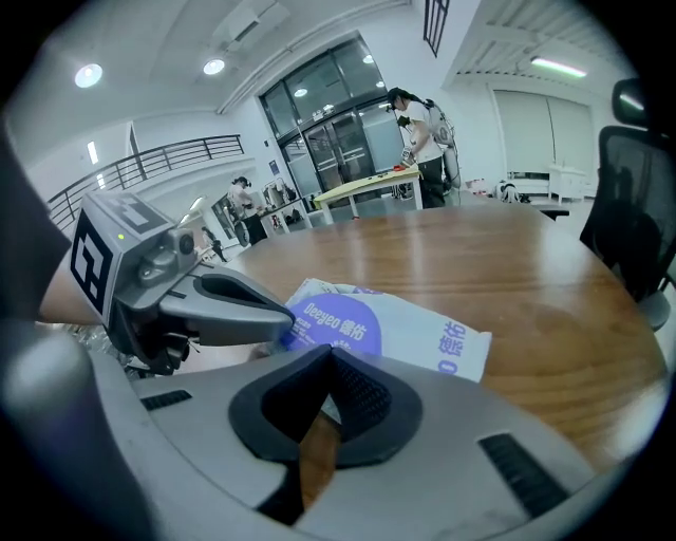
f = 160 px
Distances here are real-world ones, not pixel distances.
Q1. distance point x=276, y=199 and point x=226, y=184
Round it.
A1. Approximately 2.4 m

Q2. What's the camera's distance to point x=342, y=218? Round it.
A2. Approximately 3.7 m

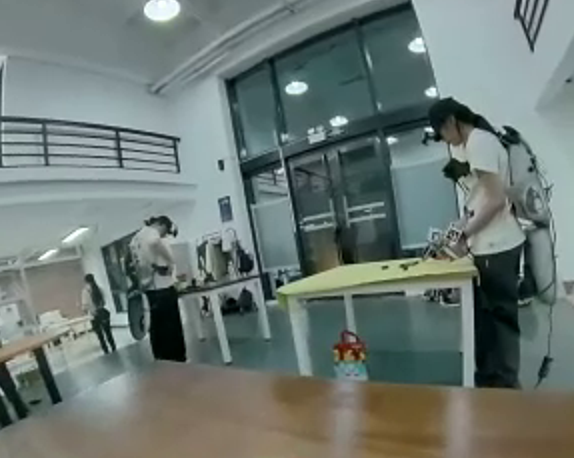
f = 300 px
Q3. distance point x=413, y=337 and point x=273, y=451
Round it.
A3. Approximately 2.8 m

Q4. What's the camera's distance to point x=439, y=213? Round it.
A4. Approximately 4.0 m

